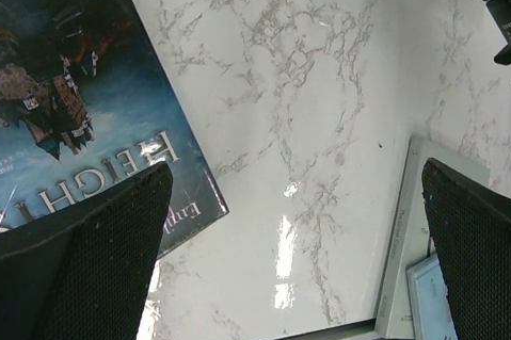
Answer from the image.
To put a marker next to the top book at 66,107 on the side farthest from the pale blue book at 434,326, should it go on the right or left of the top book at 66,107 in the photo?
Left

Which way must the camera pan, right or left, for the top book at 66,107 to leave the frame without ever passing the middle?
Right

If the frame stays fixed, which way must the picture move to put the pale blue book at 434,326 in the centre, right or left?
Left

